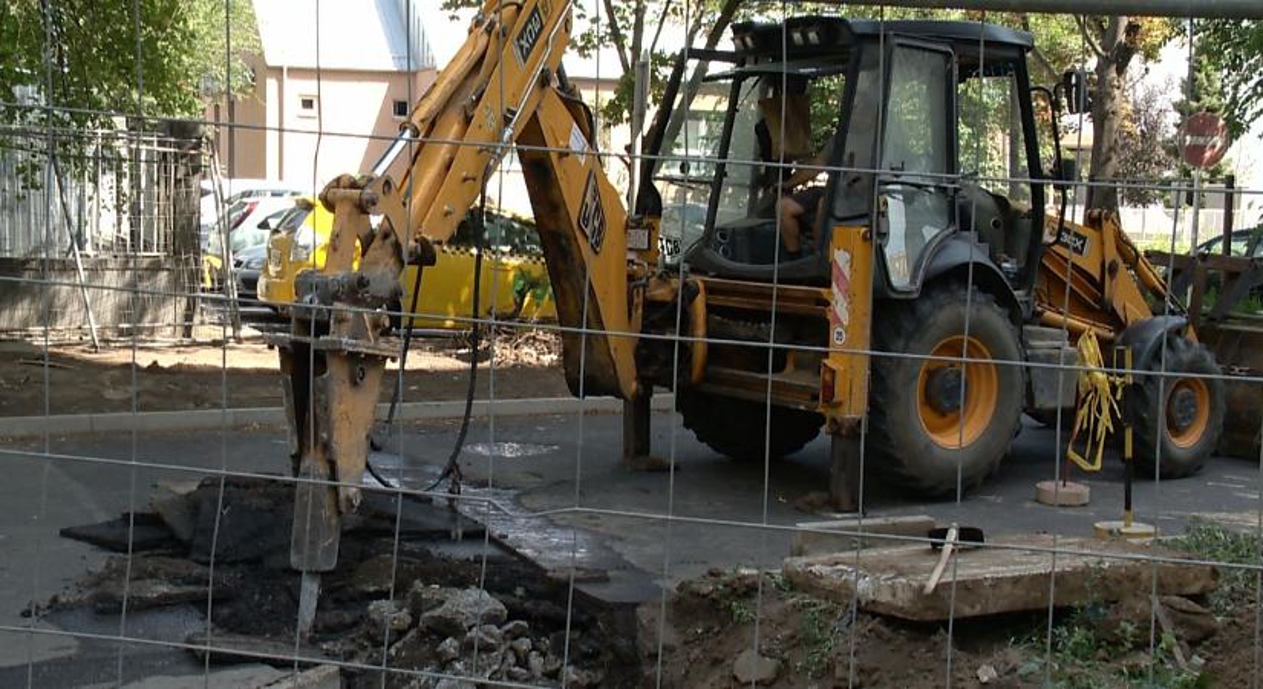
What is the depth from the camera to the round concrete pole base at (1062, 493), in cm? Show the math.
Edges: (1035, 492), (1090, 495)
Real span parallel to the image plane ≈ 33.9 cm
Span in the image = √((1090 − 1035)² + (495 − 492)²) = 55 px
Focal length ≈ 1430 px
Distance = focal length × real span ÷ span in the image = 1430 × 33.9 ÷ 55 = 881.4 cm
